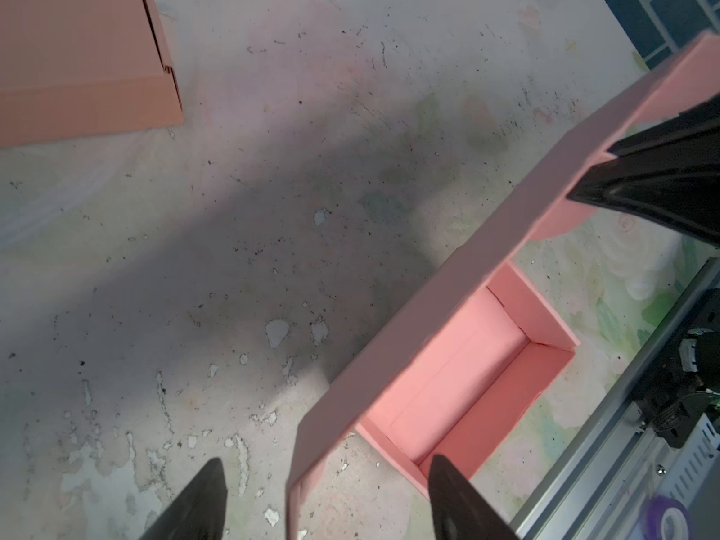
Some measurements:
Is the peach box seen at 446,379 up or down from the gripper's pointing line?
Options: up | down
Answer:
down
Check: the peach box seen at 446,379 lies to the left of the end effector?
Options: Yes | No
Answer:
No
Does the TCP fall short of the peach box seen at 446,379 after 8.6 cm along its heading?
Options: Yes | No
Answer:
Yes
